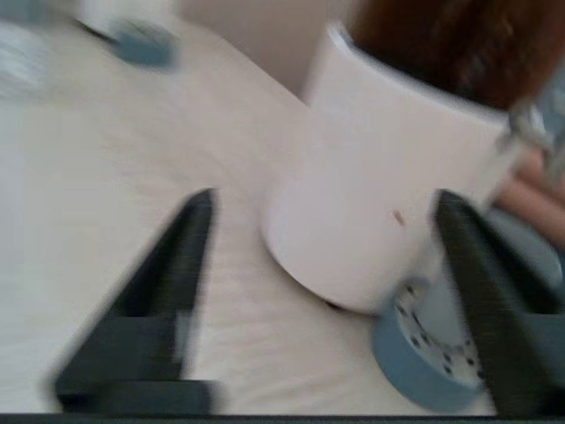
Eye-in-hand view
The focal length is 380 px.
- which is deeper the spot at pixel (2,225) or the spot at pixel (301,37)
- The spot at pixel (301,37)
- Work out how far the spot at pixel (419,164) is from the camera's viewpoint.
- ~12.2 inches
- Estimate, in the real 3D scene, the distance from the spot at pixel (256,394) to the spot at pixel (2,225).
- ~11.8 inches
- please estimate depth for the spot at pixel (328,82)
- ~13.8 inches
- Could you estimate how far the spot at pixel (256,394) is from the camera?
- ~12.6 inches
